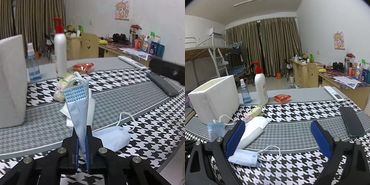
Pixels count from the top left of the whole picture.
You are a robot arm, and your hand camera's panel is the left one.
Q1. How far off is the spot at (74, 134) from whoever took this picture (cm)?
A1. 10

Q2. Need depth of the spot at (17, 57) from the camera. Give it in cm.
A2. 18

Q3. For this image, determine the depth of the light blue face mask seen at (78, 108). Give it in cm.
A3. 9

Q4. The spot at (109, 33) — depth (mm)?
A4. 1660

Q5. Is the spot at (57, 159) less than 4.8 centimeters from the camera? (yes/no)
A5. no

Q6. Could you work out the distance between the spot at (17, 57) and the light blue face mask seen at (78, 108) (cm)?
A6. 19

